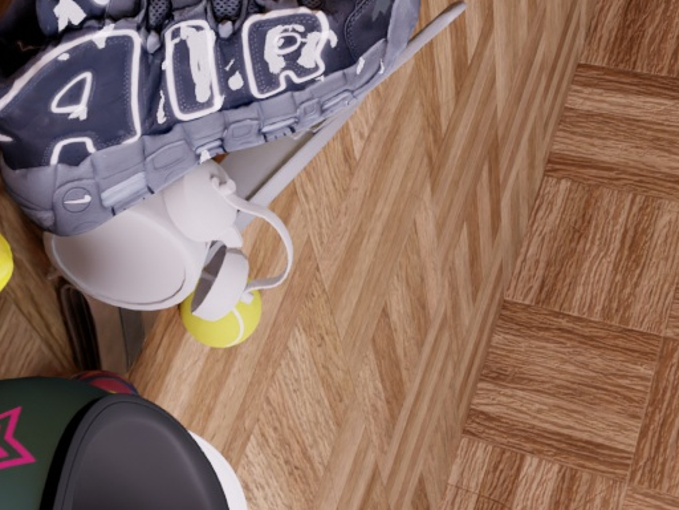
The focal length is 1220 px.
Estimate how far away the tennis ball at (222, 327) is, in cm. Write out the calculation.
Endpoints: (179, 318), (262, 310)
Real span ~ 6.6 cm
Apparent span = sqrt((262 - 179)**2 + (318 - 310)**2) = 83 px
Distance = focal length * real span / apparent span = 1220 * 6.6 / 83 = 97.0 cm
